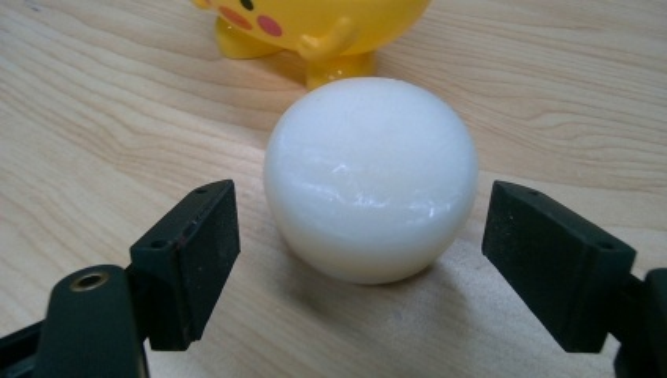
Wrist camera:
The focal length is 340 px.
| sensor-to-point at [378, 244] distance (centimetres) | 9.1 |
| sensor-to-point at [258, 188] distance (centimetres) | 13.7 |
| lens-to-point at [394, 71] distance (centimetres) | 16.8 |
